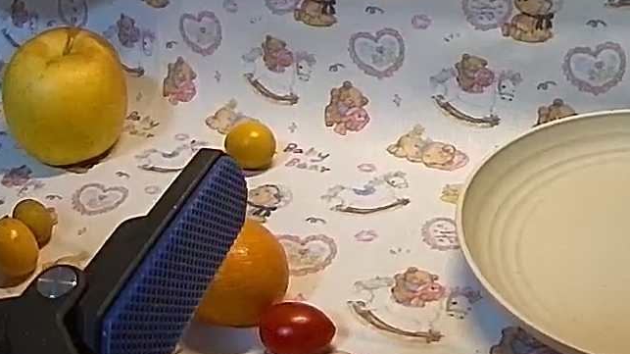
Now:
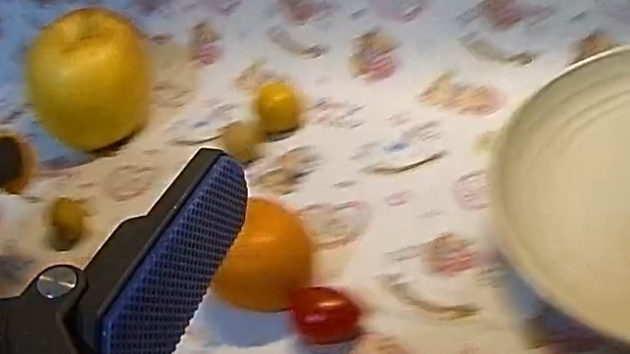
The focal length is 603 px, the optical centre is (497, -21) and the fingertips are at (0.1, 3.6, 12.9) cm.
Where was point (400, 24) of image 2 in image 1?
[375, 79]
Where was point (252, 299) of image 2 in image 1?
[222, 314]
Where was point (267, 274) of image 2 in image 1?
[241, 290]
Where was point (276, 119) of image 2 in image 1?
[249, 156]
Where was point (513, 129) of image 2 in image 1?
[482, 180]
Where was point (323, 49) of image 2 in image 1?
[297, 98]
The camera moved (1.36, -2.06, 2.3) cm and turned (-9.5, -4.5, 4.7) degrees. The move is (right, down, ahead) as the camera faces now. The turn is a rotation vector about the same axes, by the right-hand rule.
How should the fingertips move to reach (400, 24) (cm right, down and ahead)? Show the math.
In image 1: (375, 79)
Lens distortion: too large to triangulate
Depth by eye ≈ 35.3 cm
Right of the camera = (x − centre x) × depth ÷ focal length = (400 − 497) × 35.3 ÷ 603 = -5.7 cm
Down from the camera = (y − centre y) × depth ÷ focal length = (24 − (-21)) × 35.3 ÷ 603 = 2.6 cm
From the fingertips = (right, down, depth) − fingertips = (-5.7, 2.6, 35.3) − (0.1, 3.6, 12.9) = (-5.8, -1.0, 22.4) cm
Between the fingers? no
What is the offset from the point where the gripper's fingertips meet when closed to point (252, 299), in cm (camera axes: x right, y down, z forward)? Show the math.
In image 1: (222, 314)
Lens distortion: too large to triangulate
Depth by eye ≈ 19.0 cm
Right of the camera ≈ -9.2 cm
Down from the camera ≈ 12.0 cm
From the fingertips = (right, down, depth) − fingertips = (-9.2, 12.0, 19.0) − (0.1, 3.6, 12.9) = (-9.3, 8.4, 6.1) cm
Between the fingers? no
